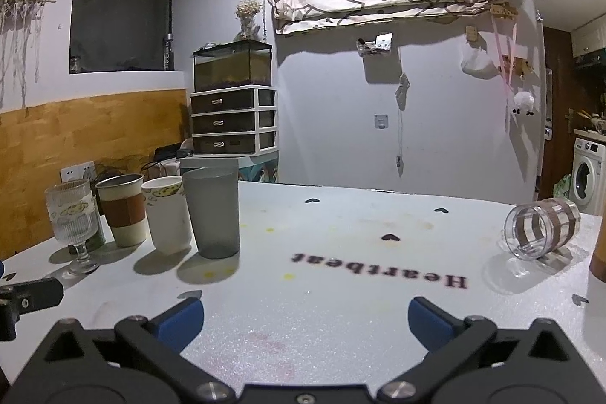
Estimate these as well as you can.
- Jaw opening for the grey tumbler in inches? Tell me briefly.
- Around 2.5 inches across.
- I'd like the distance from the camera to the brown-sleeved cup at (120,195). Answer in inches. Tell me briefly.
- The camera is 16.0 inches from the brown-sleeved cup at (120,195).
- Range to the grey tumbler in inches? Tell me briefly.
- About 14.4 inches from the camera.
